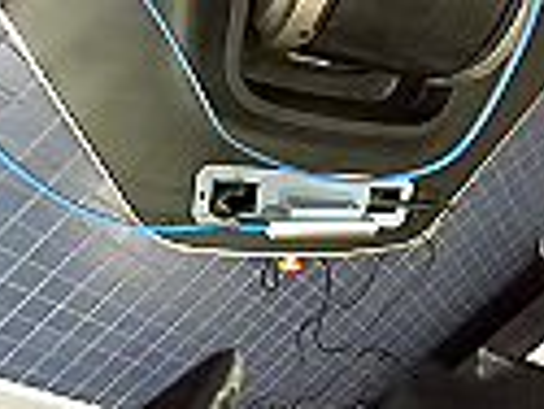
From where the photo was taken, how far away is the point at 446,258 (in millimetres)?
1020

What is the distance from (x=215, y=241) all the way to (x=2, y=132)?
0.41 m

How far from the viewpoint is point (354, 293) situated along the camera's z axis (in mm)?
964

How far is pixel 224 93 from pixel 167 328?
646 mm

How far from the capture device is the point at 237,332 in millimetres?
888

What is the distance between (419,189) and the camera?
0.40 m

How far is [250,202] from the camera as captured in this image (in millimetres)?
337

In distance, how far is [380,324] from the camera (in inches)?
41.72

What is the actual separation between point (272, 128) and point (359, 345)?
2.999 feet

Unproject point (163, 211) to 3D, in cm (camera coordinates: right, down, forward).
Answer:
(-8.7, 0.5, 31.6)

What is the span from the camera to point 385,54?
0.26 metres

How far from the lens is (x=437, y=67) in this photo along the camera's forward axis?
27.6cm

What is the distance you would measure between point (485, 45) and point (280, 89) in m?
0.16

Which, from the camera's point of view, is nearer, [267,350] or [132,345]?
[132,345]

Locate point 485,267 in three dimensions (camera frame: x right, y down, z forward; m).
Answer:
(0.622, 0.184, 1.100)

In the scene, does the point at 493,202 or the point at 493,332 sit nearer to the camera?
the point at 493,202

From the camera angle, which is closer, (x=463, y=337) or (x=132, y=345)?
(x=132, y=345)

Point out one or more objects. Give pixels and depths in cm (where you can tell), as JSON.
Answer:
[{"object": "tiny orange light", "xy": [293, 263]}, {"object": "big dark plate", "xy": [150, 97], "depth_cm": 28.4}, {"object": "thin blue cable", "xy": [110, 219]}, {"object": "small silver tube", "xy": [324, 228], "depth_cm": 33.5}, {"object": "pale grey plug box", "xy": [302, 202], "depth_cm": 34.4}]
